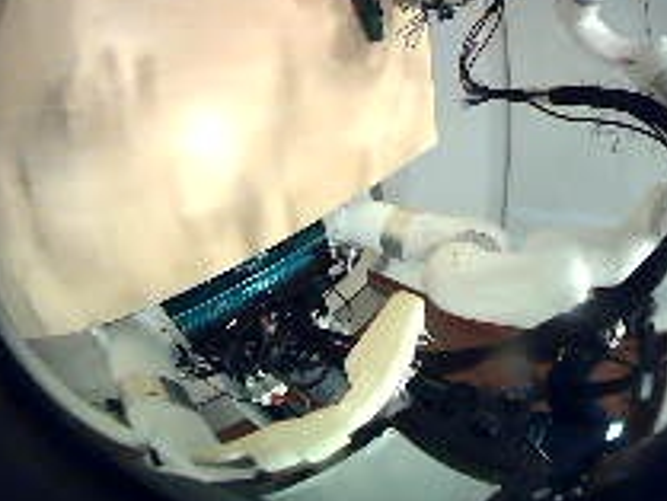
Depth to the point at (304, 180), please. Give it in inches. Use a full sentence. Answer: From the lens, the point at (304, 180) is about 14.7 inches away.
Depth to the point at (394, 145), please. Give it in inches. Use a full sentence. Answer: From the lens, the point at (394, 145) is about 19.5 inches away.
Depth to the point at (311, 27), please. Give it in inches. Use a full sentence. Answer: From the lens, the point at (311, 27) is about 9.8 inches away.
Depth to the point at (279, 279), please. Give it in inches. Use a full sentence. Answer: From the lens, the point at (279, 279) is about 19.3 inches away.
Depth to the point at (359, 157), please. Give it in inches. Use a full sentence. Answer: From the lens, the point at (359, 157) is about 17.2 inches away.
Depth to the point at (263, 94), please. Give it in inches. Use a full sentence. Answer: From the lens, the point at (263, 94) is about 10.5 inches away.
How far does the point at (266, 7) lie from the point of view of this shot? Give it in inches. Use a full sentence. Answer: From where the picture was taken, the point at (266, 7) is about 7.9 inches away.
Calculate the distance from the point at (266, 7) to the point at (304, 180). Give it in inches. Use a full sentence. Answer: The actual distance between the point at (266, 7) and the point at (304, 180) is close to 10.3 inches.
